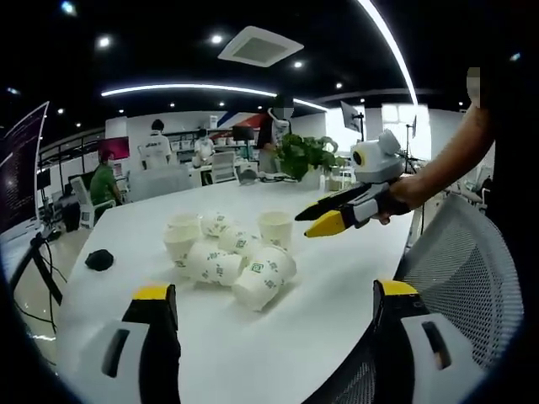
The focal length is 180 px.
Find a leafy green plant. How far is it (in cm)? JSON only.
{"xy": [300, 155], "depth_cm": 82.5}
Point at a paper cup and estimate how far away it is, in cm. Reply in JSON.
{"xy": [214, 222], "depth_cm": 41.8}
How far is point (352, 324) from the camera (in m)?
0.18
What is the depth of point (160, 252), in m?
0.36
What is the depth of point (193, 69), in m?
2.57
